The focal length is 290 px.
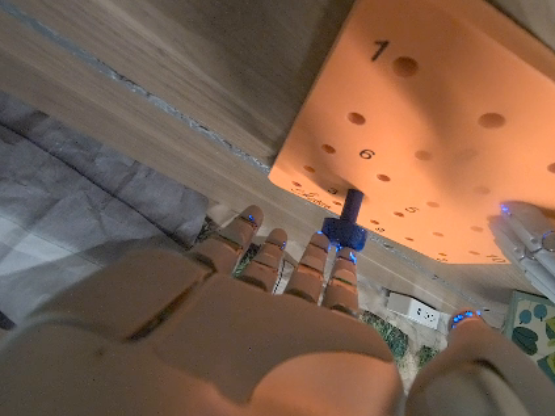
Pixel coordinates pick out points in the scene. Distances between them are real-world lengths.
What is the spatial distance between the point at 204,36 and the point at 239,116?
0.034 metres

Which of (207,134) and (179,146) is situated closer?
(207,134)

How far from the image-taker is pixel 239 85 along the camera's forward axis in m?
0.113

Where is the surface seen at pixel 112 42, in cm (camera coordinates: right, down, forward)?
(-6.1, -5.7, 12.4)

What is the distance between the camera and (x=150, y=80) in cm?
13.5

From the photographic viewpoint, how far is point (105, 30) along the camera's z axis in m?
0.120

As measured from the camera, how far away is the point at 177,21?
10.0cm

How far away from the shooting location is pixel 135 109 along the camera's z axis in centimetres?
16.4

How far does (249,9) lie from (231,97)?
4.0 centimetres

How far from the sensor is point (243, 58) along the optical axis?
0.100 meters

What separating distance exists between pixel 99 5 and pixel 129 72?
0.095 ft

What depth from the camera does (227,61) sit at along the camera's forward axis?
0.105 meters

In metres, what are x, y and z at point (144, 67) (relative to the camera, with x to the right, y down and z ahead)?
(-0.051, -0.051, 0.129)

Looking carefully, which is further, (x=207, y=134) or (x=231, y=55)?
(x=207, y=134)

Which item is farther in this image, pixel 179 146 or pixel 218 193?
pixel 218 193

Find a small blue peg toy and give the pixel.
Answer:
(347,223)

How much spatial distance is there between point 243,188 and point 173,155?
0.046 m

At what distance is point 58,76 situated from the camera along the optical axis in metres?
0.167
